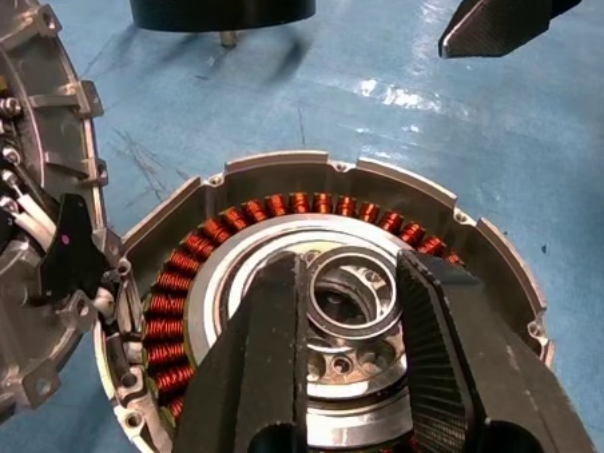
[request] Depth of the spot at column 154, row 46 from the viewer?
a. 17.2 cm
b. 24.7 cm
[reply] b.
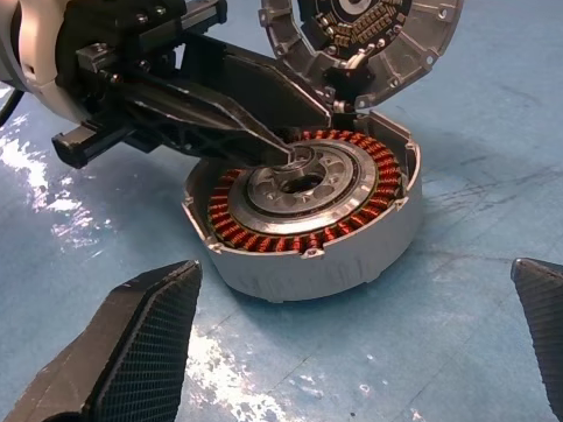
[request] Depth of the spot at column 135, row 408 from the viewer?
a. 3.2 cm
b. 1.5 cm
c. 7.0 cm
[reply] c.
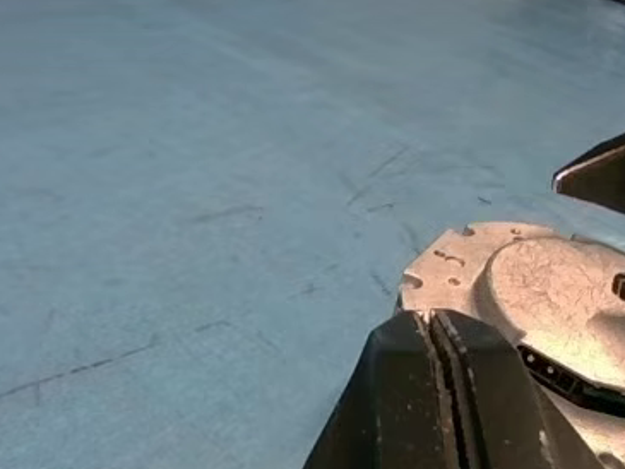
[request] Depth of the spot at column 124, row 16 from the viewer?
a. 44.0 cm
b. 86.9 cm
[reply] a.
